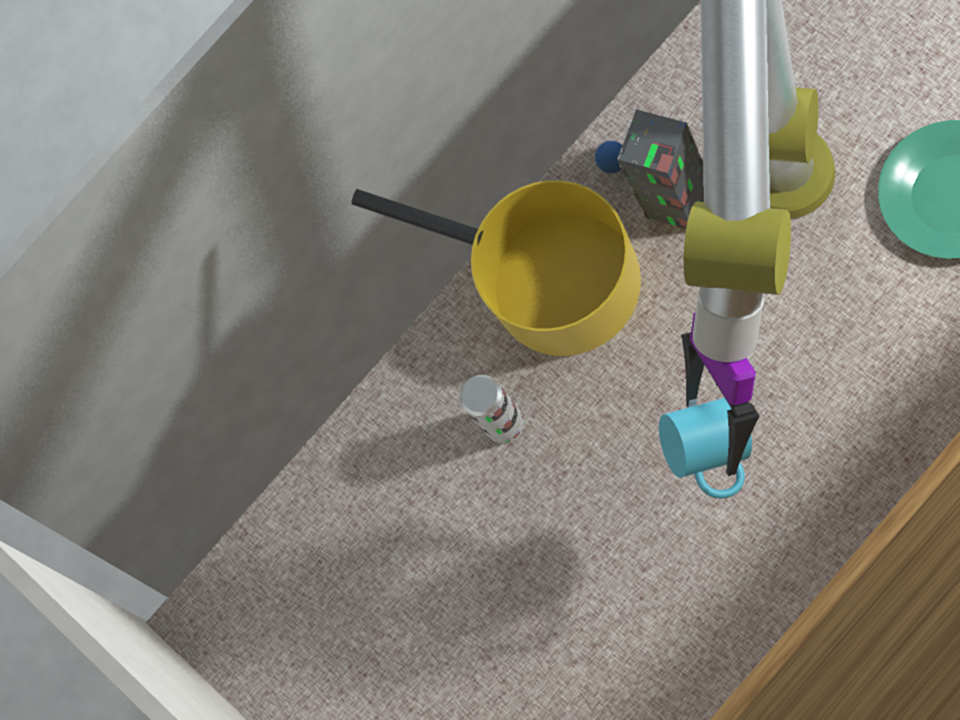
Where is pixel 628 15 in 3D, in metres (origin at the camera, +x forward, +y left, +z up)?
(3.884, -0.232, 0.538)

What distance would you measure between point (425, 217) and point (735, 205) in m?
0.648

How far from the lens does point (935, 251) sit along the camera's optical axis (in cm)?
309.2

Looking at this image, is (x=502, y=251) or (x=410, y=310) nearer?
(x=502, y=251)

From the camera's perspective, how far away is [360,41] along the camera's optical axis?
3.310 metres

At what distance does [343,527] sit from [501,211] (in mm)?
452

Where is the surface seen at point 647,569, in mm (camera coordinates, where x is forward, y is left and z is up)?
(3080, -207, -259)

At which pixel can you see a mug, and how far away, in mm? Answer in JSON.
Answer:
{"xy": [700, 444], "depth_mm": 2824}

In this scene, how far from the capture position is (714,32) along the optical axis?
2.601m

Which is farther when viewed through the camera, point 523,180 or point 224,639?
point 523,180

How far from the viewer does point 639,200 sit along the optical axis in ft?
10.345

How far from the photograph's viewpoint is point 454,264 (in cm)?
398.2

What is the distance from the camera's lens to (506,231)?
321.1 centimetres

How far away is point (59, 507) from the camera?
3499mm

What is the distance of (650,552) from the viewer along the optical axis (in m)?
3.085

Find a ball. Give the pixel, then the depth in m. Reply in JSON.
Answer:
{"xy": [608, 156], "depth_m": 3.210}

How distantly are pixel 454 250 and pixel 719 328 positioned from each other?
131.8 centimetres

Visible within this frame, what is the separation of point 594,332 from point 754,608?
15.71 inches
